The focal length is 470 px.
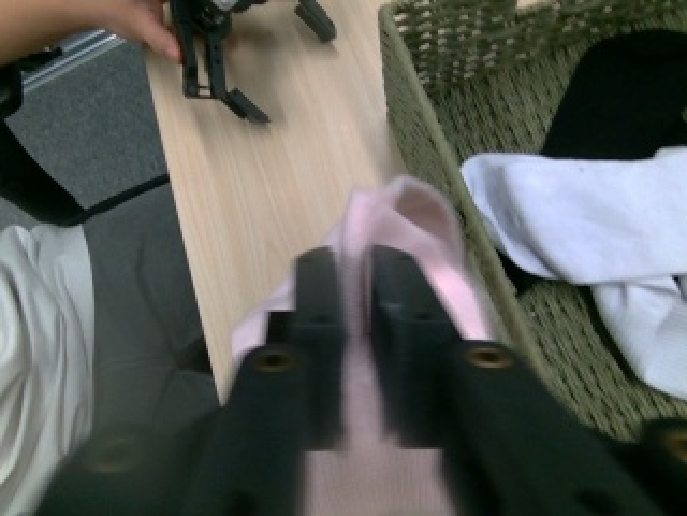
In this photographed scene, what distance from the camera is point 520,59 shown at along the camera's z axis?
367mm

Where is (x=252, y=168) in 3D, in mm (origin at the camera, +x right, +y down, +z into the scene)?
(-79, -77, 396)

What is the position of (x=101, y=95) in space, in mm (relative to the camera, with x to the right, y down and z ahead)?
(-694, -466, 1284)

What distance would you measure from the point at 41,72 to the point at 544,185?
156.3 centimetres

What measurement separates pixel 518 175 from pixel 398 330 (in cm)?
26.2

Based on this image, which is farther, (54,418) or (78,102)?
(78,102)

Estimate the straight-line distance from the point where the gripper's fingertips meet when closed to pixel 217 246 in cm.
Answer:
29.1

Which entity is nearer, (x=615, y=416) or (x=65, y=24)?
(x=615, y=416)

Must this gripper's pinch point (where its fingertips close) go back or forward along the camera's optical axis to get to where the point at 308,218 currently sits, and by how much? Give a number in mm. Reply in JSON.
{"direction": "forward", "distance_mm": 264}

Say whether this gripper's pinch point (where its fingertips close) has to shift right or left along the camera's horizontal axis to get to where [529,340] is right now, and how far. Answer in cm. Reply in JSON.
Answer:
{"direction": "right", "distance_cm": 8.3}

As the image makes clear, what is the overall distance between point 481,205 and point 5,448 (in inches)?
16.04

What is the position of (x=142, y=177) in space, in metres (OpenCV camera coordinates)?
(-0.533, -0.214, 1.198)

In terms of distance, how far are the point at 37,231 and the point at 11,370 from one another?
0.728 ft

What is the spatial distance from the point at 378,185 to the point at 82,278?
1.040 feet

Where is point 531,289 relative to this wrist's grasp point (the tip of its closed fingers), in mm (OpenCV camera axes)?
(128, 13, 219)

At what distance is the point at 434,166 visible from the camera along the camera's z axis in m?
0.272

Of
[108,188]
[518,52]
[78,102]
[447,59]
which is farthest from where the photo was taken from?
[78,102]

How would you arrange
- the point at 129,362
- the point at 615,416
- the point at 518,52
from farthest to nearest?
1. the point at 129,362
2. the point at 518,52
3. the point at 615,416

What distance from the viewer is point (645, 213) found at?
30.8 cm

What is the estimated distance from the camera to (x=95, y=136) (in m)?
1.256

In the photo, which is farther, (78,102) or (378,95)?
(78,102)

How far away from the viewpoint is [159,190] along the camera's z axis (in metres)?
0.524

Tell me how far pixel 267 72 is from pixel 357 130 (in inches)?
4.18

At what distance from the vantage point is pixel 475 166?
0.331 m

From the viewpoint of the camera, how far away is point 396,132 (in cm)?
37.0

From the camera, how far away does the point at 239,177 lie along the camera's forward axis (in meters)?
0.396

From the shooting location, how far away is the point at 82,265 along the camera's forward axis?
465 millimetres
